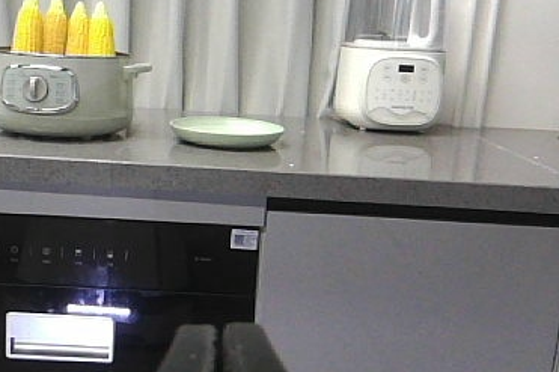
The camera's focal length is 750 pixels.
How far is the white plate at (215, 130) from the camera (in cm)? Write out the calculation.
Physical size ~ 17.8 cm
Edge pixels: (171, 127), (280, 136)
Size in the image = sqrt((280 - 171)**2 + (136 - 127)**2) = 109 px
Depth = focal length * physical size / size in the image = 750 * 17.8 / 109 = 122.5 cm
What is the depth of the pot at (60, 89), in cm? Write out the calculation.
Physical size ~ 12.0 cm
Edge pixels: (58, 134), (62, 56)
Size in the image = sqrt((62 - 58)**2 + (134 - 56)**2) = 78 px
Depth = focal length * physical size / size in the image = 750 * 12.0 / 78 = 115.4 cm
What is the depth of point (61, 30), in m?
1.318
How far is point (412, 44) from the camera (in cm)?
149.8
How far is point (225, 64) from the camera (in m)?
1.666
